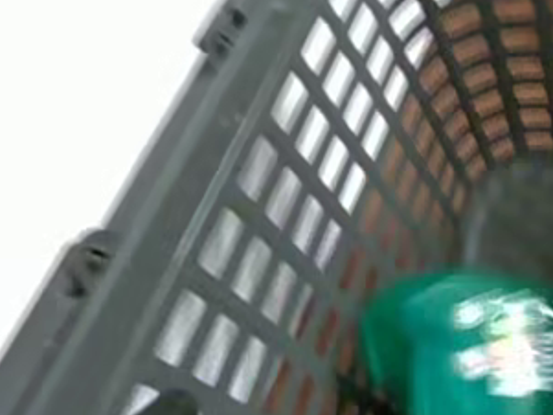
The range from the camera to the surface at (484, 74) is 37.6 cm.
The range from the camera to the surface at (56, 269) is 21.3 cm.
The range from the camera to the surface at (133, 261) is 21.4 cm.
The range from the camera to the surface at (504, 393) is 25.0 cm.
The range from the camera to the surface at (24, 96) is 30.0 cm.
